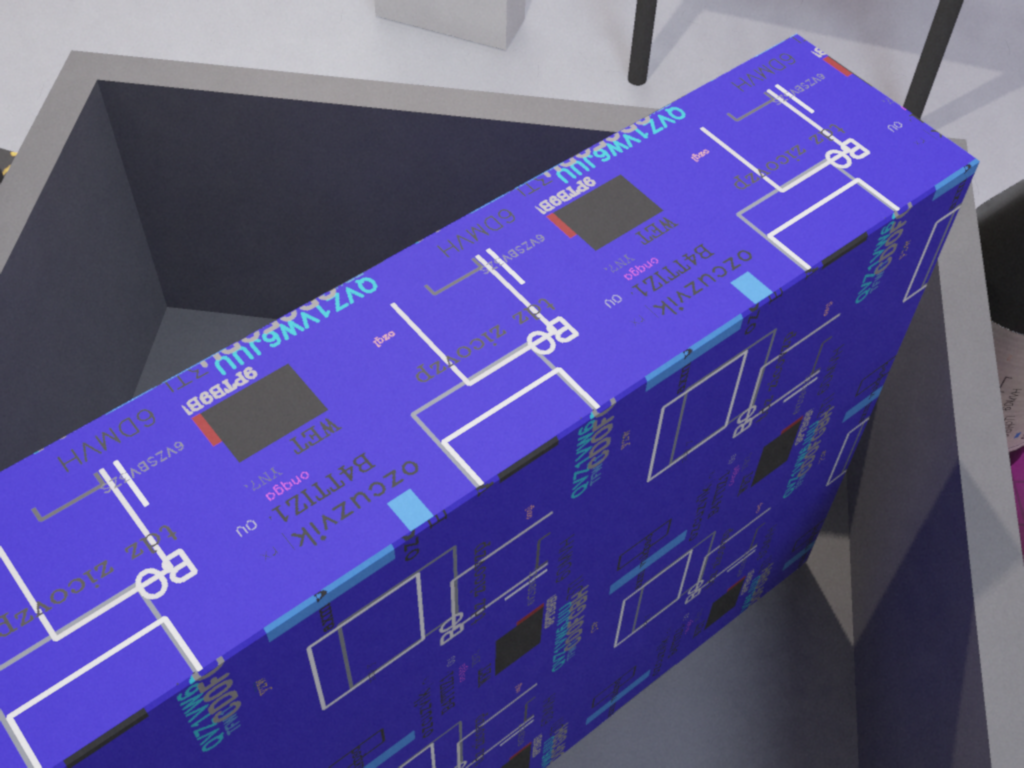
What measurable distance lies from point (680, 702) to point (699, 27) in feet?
5.284

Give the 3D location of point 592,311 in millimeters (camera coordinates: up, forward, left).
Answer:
(15, 260, -17)

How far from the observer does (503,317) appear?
259 mm

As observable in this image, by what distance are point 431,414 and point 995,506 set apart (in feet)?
0.539

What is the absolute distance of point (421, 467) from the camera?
0.776 ft

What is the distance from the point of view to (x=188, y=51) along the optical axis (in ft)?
5.961

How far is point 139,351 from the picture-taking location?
0.485 metres

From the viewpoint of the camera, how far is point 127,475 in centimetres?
23.4

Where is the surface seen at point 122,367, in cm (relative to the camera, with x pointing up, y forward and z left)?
(0.6, 46.9, 14.6)

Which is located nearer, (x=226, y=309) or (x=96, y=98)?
(x=96, y=98)

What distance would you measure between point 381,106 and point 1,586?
234 mm

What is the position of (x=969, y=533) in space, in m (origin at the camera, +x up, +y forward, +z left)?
(-0.038, 0.319, -0.117)

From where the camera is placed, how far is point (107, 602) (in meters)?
0.218

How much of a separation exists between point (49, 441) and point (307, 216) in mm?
120

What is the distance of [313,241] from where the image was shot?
0.467m

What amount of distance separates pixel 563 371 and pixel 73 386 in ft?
0.777

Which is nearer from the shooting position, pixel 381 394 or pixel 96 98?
pixel 381 394

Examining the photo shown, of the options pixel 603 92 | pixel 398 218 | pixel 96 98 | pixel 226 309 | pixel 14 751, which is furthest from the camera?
pixel 603 92

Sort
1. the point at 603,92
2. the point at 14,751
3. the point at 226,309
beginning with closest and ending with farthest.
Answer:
the point at 14,751 → the point at 226,309 → the point at 603,92

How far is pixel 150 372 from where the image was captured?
49.0cm

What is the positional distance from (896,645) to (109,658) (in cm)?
24.6

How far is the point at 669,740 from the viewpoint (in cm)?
40.6

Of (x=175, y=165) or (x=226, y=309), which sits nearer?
(x=175, y=165)
